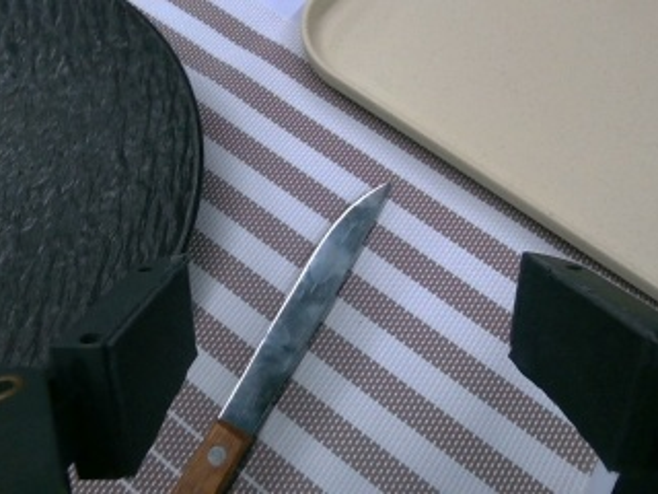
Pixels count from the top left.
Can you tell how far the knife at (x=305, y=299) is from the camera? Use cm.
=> 17.3
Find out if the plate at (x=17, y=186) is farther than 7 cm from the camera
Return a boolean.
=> True
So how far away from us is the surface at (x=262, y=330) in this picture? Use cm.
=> 17.4
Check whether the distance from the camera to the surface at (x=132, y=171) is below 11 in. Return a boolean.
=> True
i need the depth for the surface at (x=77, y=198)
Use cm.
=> 17.9
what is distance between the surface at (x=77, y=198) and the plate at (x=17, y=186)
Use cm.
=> 2.7
